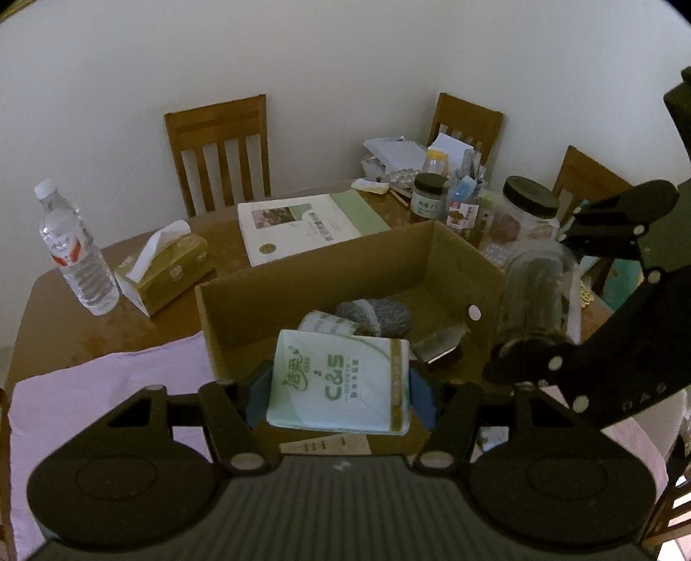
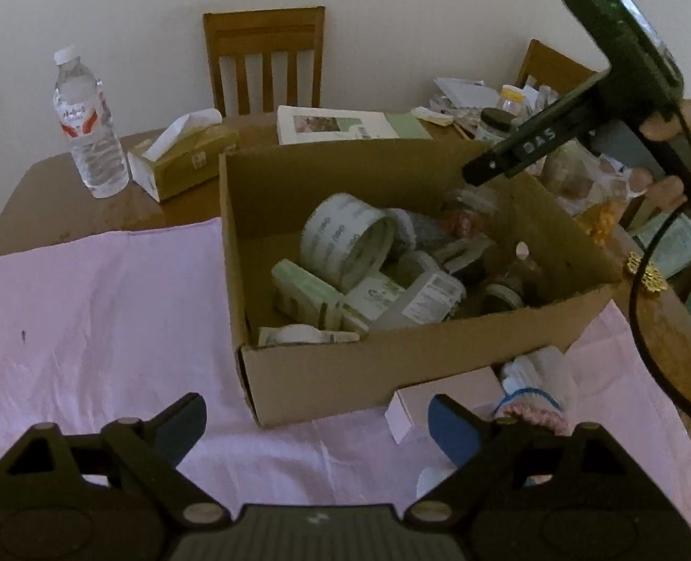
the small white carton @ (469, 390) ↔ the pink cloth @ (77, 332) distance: 336 millimetres
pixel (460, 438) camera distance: 107 millimetres
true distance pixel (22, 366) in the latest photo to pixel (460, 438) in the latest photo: 365 millimetres
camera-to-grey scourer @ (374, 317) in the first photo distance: 334 millimetres
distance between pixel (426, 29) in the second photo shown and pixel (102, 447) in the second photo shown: 1482 millimetres
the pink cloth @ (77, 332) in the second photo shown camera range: 293 millimetres
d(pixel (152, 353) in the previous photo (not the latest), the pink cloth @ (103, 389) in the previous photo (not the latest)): 79 millimetres
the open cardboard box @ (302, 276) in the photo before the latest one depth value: 338 millimetres
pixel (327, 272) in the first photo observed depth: 346 millimetres
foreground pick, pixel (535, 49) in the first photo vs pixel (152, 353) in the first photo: pixel (152, 353) in the first photo
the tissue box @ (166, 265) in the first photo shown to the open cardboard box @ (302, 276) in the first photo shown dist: 192 millimetres
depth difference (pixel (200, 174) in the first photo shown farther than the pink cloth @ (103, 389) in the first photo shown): 807 millimetres
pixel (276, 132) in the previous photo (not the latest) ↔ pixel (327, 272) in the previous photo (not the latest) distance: 1019 millimetres
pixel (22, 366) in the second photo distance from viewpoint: 259 millimetres
